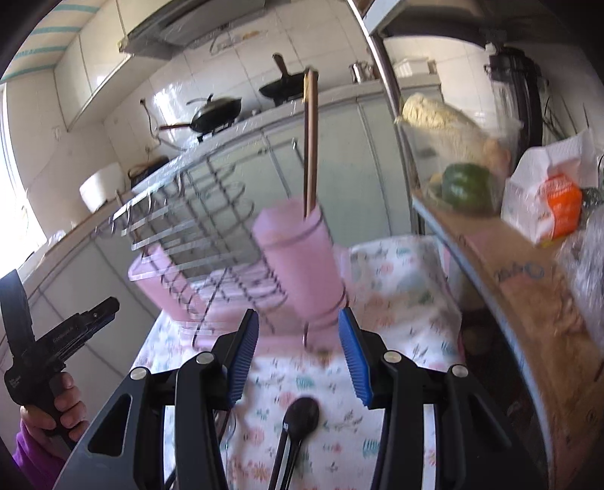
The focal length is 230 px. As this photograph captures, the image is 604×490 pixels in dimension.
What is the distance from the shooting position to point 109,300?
197 millimetres

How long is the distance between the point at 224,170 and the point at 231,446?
0.966 m

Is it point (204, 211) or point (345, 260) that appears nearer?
point (345, 260)

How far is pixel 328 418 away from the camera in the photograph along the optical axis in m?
0.191

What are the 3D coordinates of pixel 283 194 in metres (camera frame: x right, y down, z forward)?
(-0.077, -0.270, 0.971)

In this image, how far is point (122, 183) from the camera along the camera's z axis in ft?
3.430

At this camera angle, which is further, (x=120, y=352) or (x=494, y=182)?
(x=120, y=352)

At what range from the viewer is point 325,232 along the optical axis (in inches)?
7.61

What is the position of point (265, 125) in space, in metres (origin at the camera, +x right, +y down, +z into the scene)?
(-0.140, -0.513, 0.792)

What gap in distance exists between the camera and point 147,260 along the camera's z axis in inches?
9.97

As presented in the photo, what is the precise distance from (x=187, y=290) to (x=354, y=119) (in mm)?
827

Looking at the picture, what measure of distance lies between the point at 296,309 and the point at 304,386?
9.0 centimetres

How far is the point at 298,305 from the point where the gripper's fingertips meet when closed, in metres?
0.104

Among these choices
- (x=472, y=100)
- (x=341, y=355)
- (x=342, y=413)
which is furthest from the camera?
(x=472, y=100)

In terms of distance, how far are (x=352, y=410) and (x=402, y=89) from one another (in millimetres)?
995

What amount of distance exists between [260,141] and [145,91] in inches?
48.17

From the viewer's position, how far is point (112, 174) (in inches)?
37.33

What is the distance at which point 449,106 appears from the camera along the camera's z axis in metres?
0.291

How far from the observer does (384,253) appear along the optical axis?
0.343 metres

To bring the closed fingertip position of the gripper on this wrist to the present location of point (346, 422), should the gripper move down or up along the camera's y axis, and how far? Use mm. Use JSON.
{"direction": "down", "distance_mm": 124}

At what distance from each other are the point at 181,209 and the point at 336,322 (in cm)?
107.5

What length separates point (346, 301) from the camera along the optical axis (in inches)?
9.92

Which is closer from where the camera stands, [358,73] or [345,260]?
[345,260]

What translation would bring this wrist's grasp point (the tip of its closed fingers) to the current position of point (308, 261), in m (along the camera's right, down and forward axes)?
(0.005, -0.033, 0.062)

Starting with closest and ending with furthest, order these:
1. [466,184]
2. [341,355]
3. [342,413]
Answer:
[342,413] < [341,355] < [466,184]

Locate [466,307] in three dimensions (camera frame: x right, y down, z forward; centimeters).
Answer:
(39.8, 12.1, 44.7)

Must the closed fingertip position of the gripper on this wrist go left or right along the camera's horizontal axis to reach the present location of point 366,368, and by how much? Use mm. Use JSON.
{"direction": "right", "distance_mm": 22}
